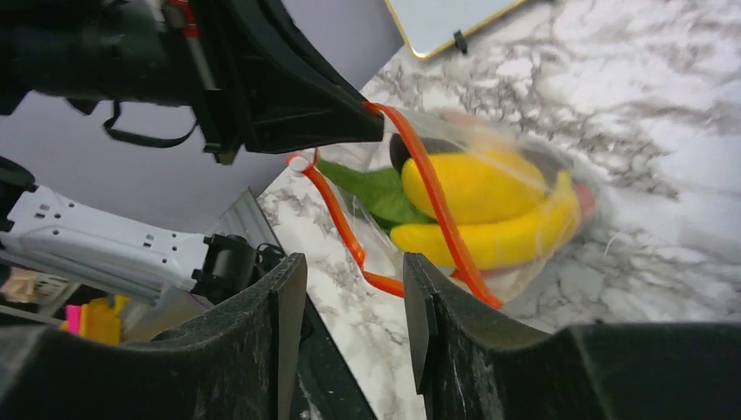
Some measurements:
**Want to know: the yellow banana at <508, 242> or the green leaf, nearer the gripper tips?**
The green leaf.

**Straight-line distance, gripper fingertips to the rounder yellow fruit at <492, 184> (centimeters)?**
15.0 cm.

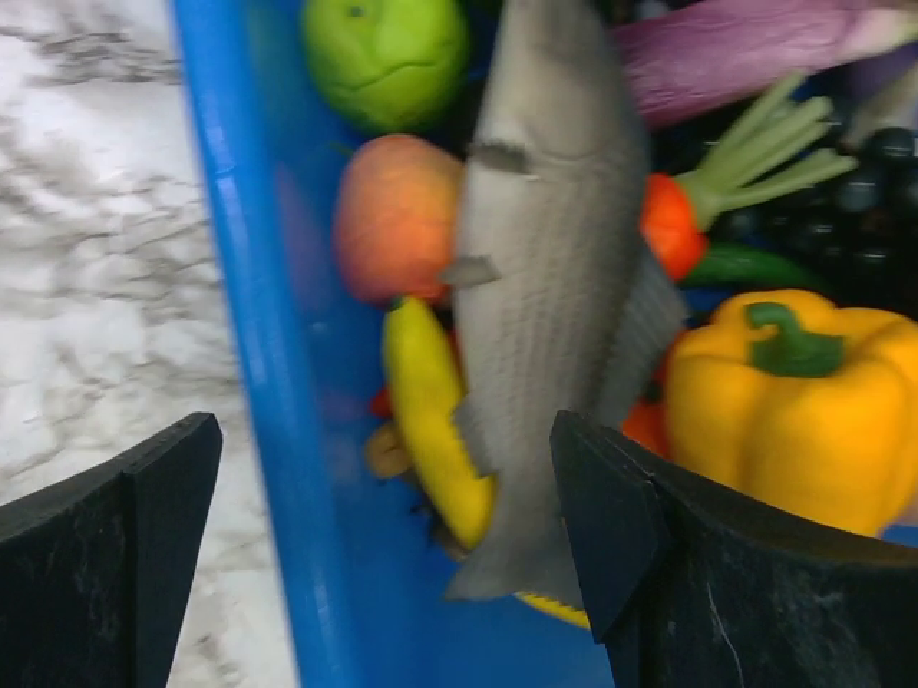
**Want to know: the fake food at <805, 386> or the grey fish, nearer the gripper tips?**
The grey fish.

